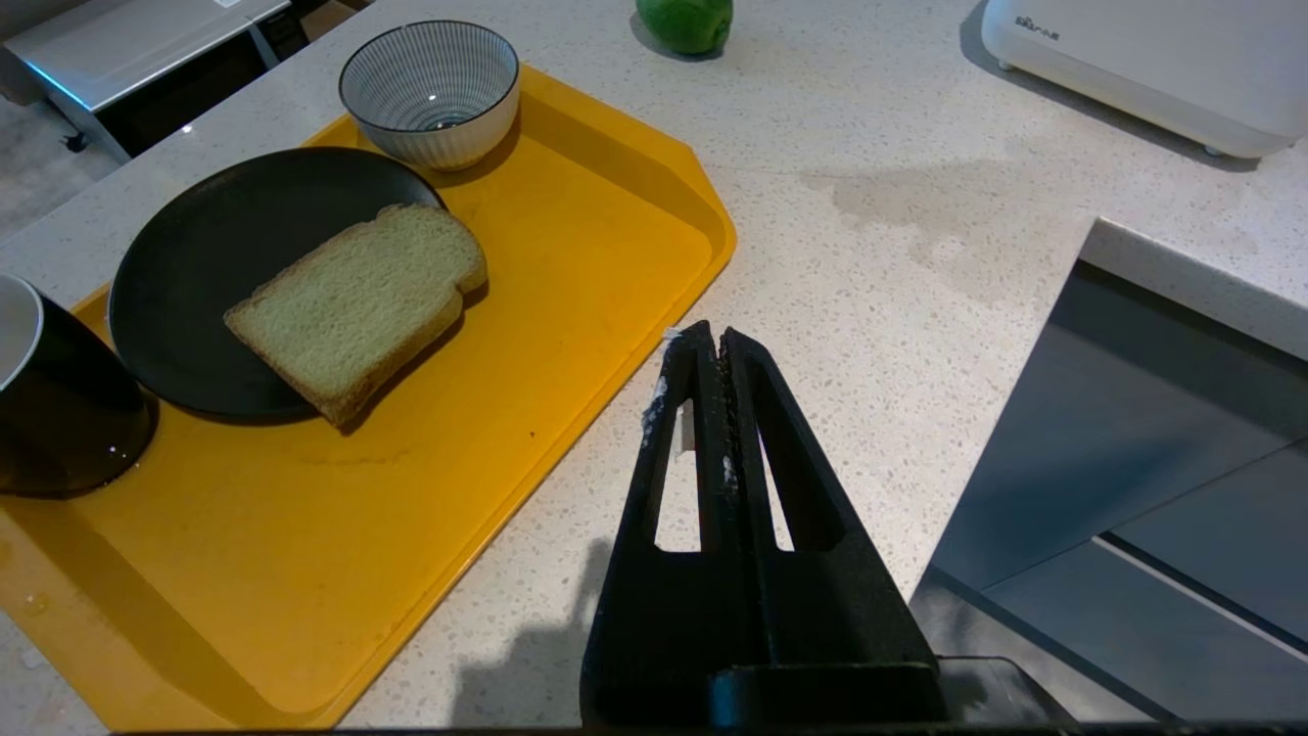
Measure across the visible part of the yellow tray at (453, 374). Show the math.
Real size ≈ 42.1 cm
Endpoints: (74, 687), (702, 170)
Apparent size = sqrt((702 - 74)^2 + (687 - 170)^2) = 813 px
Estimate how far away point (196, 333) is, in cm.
39.7
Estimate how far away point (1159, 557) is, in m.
0.727
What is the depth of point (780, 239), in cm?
45.1
